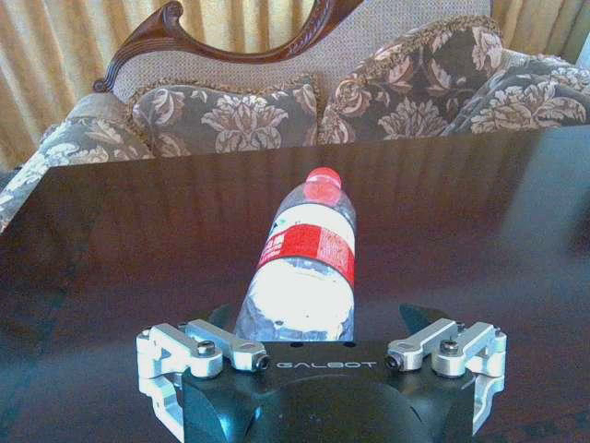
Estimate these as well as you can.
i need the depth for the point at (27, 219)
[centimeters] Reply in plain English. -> The point at (27, 219) appears at a camera distance of 34.4 centimeters.
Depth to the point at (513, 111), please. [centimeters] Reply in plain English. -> The point at (513, 111) has a depth from the camera of 112.5 centimeters.
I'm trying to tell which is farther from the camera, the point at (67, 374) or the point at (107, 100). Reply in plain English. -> Out of the point at (67, 374) and the point at (107, 100), the one further from the camera is the point at (107, 100).
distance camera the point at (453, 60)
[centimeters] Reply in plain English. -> The photo places the point at (453, 60) at a depth of 136.9 centimeters.
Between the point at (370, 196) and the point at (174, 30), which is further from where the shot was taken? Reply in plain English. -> Between the point at (174, 30) and the point at (370, 196), the greater distance from the camera belongs to the point at (174, 30).
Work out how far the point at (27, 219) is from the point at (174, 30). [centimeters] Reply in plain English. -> The Euclidean distance from the point at (27, 219) to the point at (174, 30) measures 127.9 centimeters.
